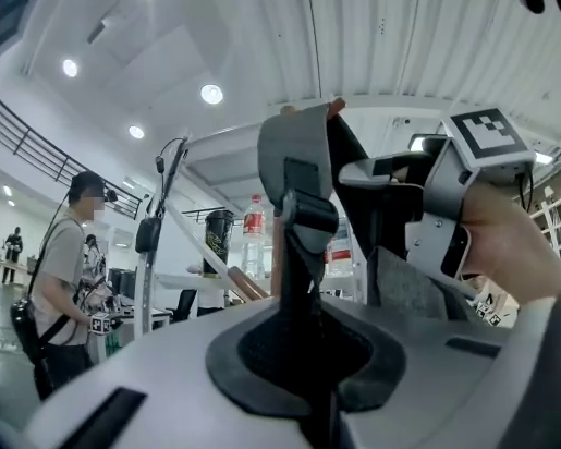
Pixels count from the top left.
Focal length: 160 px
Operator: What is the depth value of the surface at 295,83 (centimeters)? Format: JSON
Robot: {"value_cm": 108.9}
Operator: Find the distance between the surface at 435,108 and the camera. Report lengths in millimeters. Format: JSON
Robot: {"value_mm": 894}
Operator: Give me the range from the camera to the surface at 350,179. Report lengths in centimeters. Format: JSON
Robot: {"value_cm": 17.0}
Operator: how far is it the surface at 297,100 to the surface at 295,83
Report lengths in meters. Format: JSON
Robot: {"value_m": 0.166}
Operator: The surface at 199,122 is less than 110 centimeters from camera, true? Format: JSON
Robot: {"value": false}
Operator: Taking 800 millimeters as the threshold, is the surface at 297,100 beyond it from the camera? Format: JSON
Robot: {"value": true}
